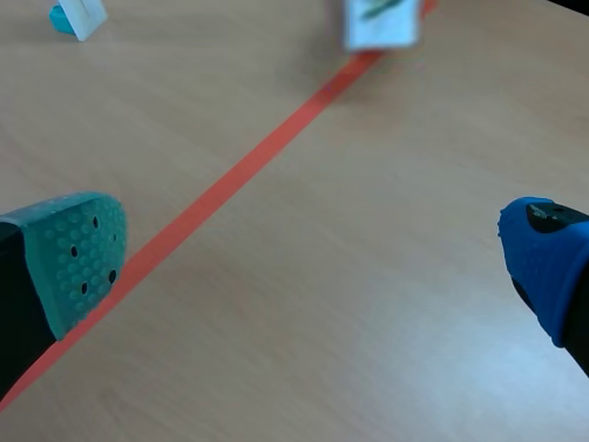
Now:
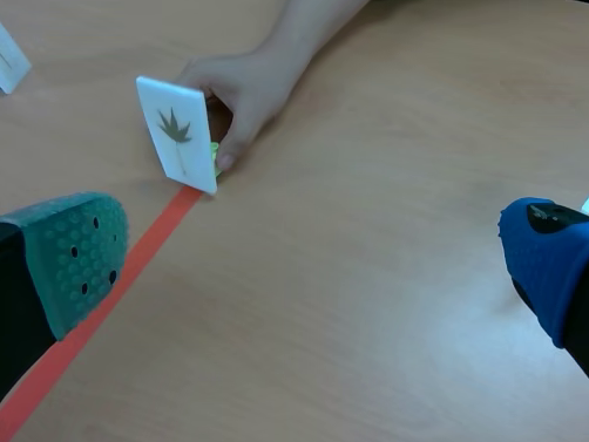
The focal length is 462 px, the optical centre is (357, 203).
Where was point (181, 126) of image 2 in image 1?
moved
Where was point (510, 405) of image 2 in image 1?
out of view
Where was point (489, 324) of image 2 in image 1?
[529, 368]
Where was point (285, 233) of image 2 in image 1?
[331, 232]
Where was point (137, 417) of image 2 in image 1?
[153, 391]
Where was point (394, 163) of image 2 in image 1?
[453, 181]
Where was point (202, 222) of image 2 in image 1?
[249, 203]
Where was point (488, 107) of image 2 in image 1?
[558, 141]
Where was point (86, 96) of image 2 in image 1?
[155, 56]
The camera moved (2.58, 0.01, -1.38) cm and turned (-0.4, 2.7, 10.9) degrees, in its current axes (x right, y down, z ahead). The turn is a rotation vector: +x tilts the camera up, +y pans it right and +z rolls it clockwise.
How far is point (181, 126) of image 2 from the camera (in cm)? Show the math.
Same point in image 1: it moved, so can't triangulate
Depth ≈ 35.1 cm
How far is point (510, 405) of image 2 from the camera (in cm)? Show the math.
Same point in image 1: out of view, so can't triangulate
Depth ≈ 30.3 cm
